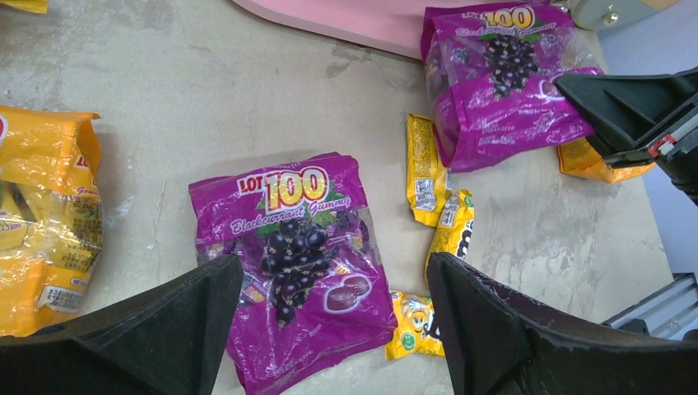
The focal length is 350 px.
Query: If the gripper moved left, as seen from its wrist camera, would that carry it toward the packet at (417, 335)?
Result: no
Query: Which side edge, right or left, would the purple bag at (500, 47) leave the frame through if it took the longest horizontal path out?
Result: left
